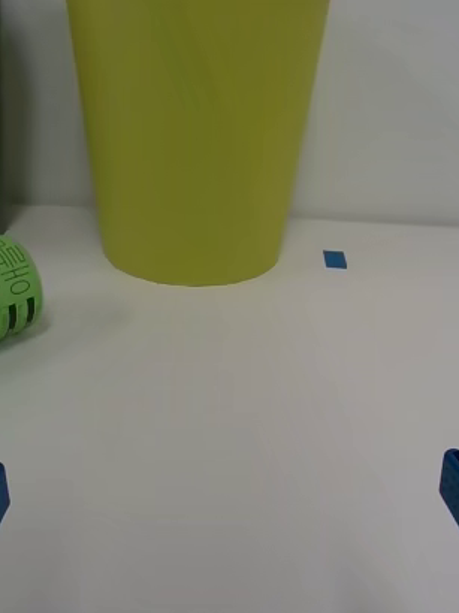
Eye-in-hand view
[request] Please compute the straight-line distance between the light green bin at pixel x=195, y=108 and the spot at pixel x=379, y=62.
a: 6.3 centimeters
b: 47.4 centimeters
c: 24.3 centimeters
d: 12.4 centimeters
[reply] c
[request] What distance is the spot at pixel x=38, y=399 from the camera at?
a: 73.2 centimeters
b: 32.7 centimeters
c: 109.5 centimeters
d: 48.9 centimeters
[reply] b
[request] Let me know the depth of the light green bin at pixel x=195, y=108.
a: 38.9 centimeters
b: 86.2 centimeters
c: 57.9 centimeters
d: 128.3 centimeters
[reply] a
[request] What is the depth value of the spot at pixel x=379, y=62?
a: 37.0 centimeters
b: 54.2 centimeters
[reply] b
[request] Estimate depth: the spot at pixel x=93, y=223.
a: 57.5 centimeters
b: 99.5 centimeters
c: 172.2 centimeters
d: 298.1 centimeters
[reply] a
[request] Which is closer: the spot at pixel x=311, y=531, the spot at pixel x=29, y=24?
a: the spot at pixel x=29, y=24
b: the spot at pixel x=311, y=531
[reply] b
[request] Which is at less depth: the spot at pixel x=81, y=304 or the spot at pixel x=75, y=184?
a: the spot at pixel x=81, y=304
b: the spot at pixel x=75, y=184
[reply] a
